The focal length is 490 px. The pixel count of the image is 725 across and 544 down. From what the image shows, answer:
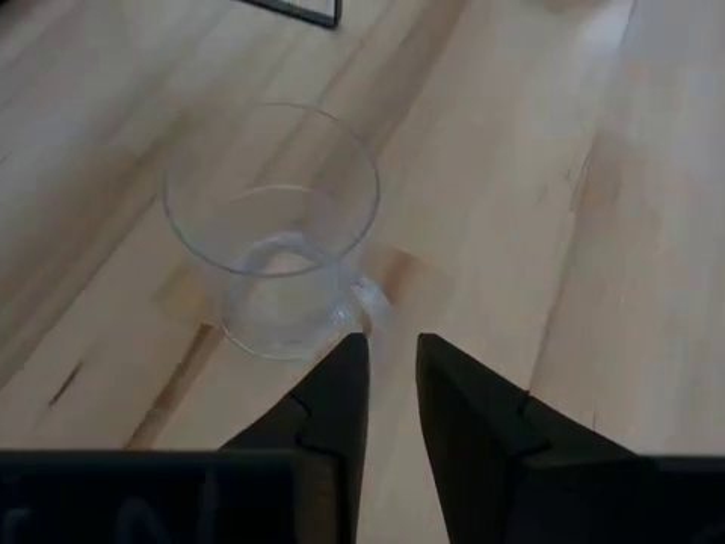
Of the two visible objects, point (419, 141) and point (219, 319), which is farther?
point (419, 141)

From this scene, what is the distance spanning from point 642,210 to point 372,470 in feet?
0.685

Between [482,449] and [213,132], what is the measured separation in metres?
0.257

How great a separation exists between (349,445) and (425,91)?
0.284m

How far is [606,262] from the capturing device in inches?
10.19

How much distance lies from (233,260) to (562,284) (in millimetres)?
166

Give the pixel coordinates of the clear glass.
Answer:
(272,227)

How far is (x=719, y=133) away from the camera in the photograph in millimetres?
314

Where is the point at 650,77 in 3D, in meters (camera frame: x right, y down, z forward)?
(0.196, -0.132, 0.335)

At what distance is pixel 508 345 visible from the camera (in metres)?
0.231

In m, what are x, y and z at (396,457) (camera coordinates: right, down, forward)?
(0.014, 0.077, 0.203)

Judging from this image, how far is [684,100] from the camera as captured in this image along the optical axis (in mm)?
327

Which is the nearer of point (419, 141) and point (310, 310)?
point (310, 310)

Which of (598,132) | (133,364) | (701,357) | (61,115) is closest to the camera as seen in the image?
(133,364)

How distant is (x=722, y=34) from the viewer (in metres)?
0.368

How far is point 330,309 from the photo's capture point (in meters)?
0.231

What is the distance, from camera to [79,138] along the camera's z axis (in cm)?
26.8

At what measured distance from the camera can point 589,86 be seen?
0.326 meters
